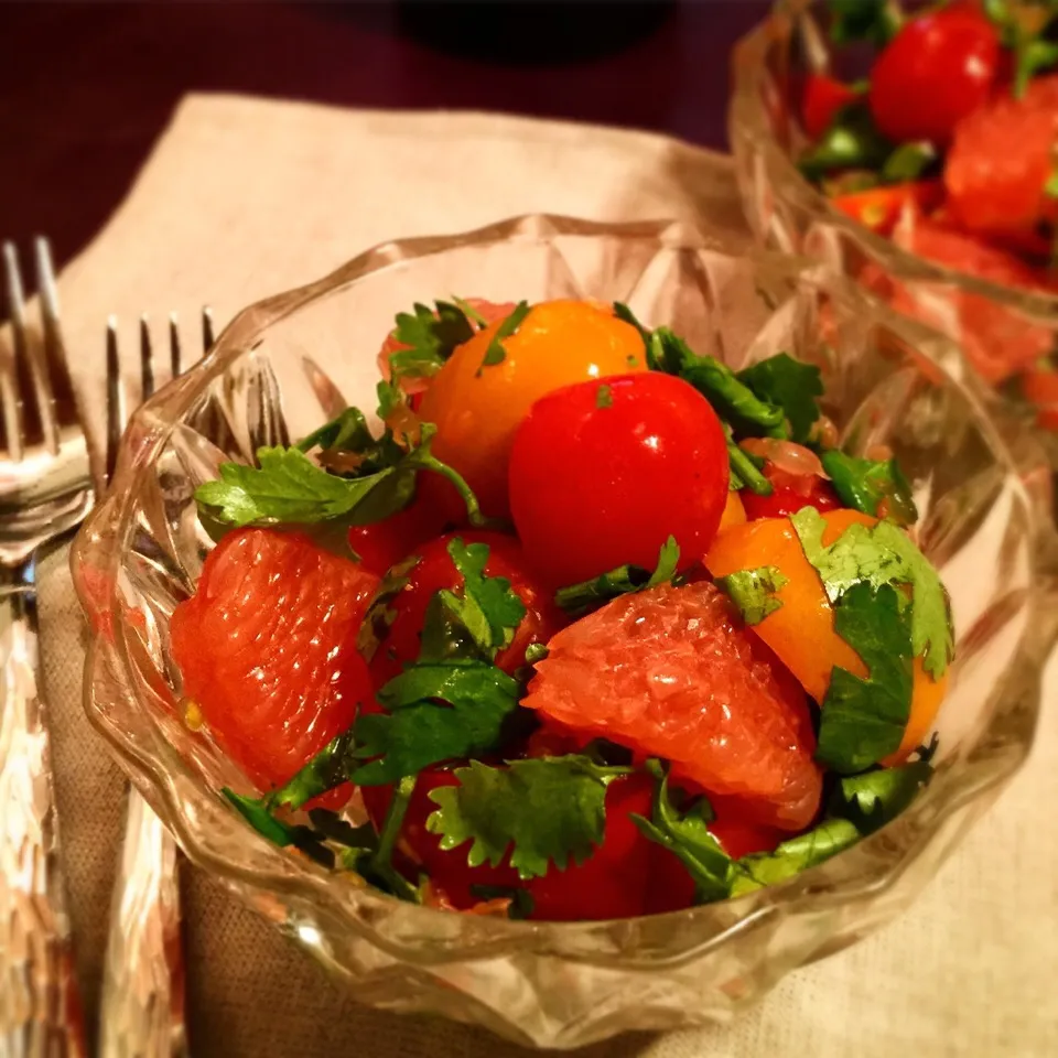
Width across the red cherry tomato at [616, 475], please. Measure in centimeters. Width-wise, the red cherry tomato at [616, 475] comes in at 2.7 cm.
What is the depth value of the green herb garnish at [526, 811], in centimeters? Measured from the camera, the green herb garnish at [526, 811] is 20.0 cm away.
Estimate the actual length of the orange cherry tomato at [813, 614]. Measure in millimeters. The physical length of the orange cherry tomato at [813, 614] comes to roughly 34 mm.
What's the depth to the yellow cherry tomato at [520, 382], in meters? The camera is separated from the yellow cherry tomato at [520, 382] by 0.228 m.
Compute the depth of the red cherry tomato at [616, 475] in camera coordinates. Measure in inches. Measured from the camera, the red cherry tomato at [616, 475] is 8.4 in away.
